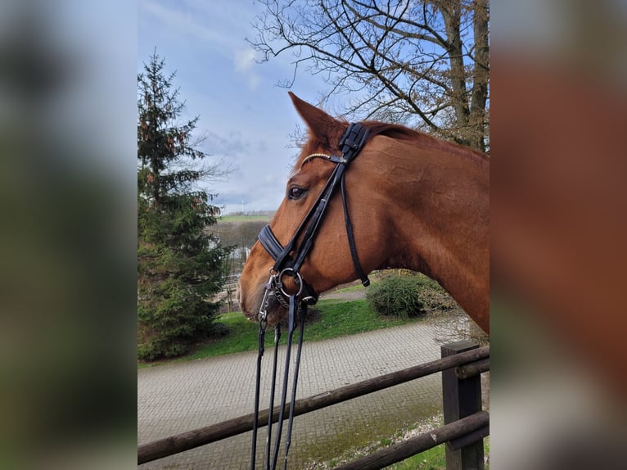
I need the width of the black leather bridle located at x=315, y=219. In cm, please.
26.0
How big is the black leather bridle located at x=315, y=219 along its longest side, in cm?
57.7
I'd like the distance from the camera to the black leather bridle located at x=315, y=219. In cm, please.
112.7
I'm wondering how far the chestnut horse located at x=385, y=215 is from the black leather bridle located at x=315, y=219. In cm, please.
20.4
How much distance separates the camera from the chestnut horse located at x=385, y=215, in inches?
42.9
